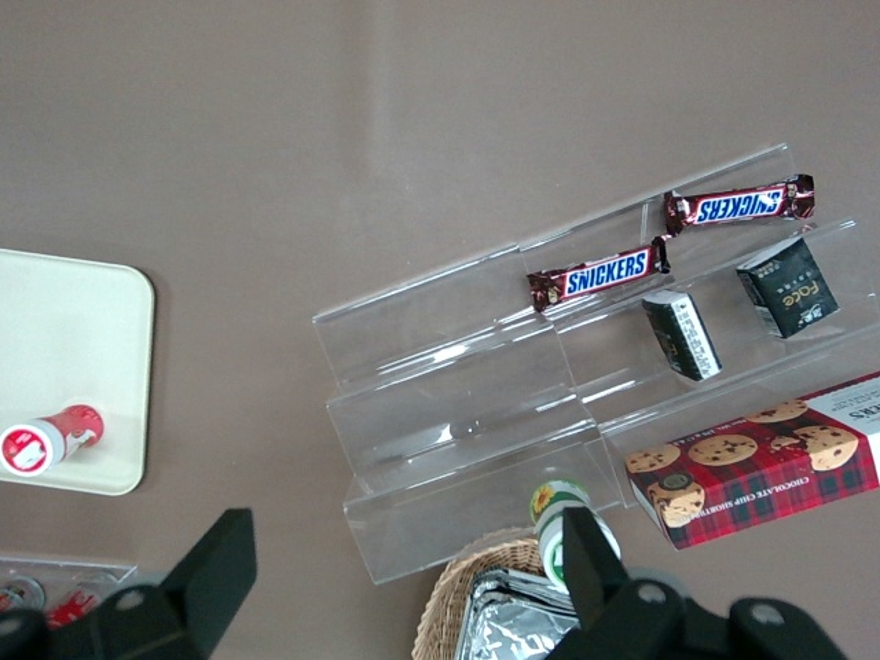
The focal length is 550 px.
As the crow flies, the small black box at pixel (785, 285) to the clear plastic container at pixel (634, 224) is 15.0 cm.
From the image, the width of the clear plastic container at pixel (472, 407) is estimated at 10.6 cm.
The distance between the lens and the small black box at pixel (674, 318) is 46.7 cm.
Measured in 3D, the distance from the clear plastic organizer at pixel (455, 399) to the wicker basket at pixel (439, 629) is 24.2 cm.
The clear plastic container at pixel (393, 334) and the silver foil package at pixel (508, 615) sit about 30.0 cm from each other.
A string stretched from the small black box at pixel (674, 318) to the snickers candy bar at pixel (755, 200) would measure 15.2 cm.
